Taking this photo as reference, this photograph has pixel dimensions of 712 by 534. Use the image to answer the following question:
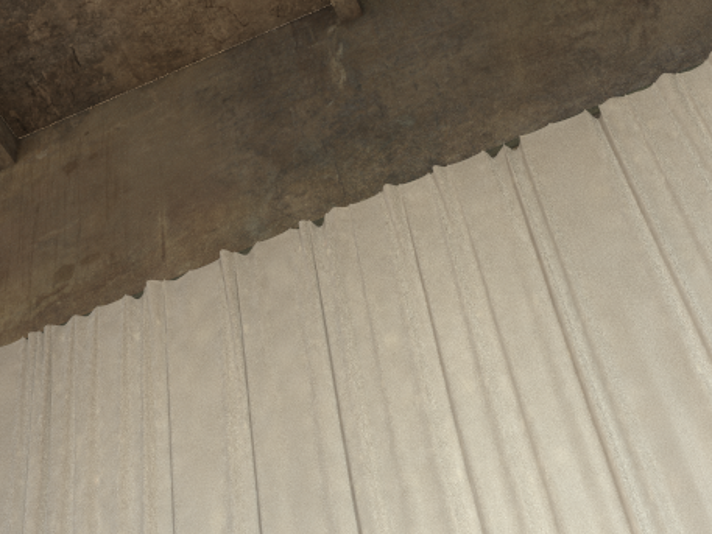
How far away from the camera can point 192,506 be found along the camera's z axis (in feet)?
26.1

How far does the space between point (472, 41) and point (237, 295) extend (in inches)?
111

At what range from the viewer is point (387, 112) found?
404 inches

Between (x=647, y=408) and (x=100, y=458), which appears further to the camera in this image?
(x=100, y=458)

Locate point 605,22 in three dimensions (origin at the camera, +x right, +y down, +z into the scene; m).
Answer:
(1.81, -1.76, 10.00)

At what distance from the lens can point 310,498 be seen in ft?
25.1

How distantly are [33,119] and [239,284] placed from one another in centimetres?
369

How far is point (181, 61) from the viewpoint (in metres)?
11.9

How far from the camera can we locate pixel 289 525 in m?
7.57

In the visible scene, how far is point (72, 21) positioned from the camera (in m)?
11.5

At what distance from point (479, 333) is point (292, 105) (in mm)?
3476

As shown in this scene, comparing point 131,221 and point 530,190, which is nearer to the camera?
point 530,190

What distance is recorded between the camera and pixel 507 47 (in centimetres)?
1026

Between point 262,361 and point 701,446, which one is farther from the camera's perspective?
point 262,361

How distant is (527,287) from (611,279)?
522mm

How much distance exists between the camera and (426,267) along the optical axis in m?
8.61

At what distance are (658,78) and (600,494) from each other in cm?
327

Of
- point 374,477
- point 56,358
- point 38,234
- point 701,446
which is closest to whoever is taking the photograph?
point 701,446

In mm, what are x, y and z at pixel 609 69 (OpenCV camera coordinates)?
(1771, -1371, 9594)

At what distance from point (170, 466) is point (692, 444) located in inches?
127

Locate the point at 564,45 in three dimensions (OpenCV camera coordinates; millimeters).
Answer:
(1513, -1590, 9996)

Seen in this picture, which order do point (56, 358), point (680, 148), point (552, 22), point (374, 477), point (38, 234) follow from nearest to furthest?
point (374, 477) → point (680, 148) → point (56, 358) → point (552, 22) → point (38, 234)

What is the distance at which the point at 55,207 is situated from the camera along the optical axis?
36.5 feet
